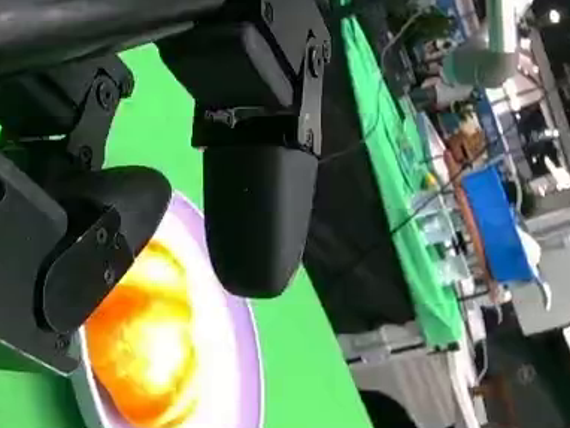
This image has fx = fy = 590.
Along the camera's viewing axis, the spot at (152, 148) is 45 cm out.
Of the spot at (487, 279) and the spot at (512, 51), the more distant from the viewpoint is the spot at (512, 51).
The spot at (152, 148) and the spot at (512, 51) are 136 cm apart.
Straight-line distance, the spot at (467, 3) to the spot at (391, 99): 414 cm.
